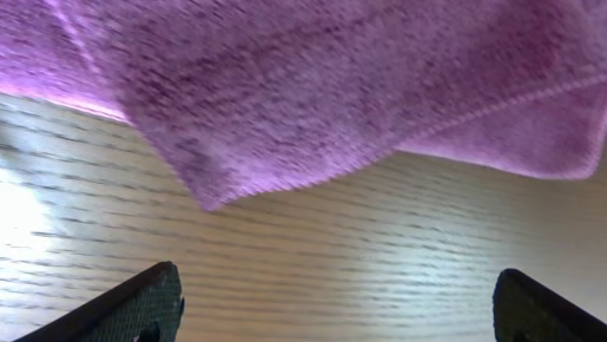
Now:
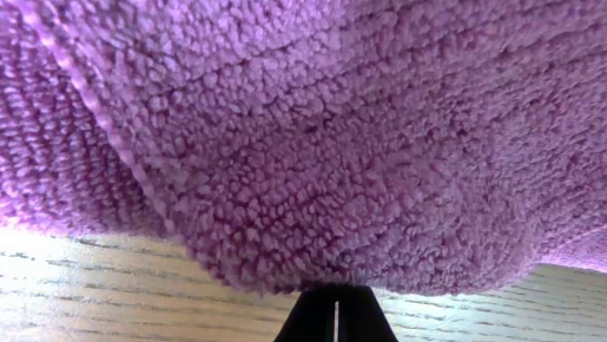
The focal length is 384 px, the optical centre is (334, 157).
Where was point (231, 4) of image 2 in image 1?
out of view
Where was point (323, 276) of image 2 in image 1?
moved
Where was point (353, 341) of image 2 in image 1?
on the gripper
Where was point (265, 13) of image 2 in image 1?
out of view
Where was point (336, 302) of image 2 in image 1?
on the gripper
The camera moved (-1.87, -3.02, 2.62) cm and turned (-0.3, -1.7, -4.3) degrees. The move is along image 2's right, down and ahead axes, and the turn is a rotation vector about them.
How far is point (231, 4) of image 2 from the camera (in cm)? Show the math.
Match in image 1: out of view, so can't triangulate
Depth by eye ≈ 6.8 cm
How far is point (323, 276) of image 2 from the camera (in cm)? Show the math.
Match in image 1: it moved, so can't triangulate
Depth by eye ≈ 9.1 cm
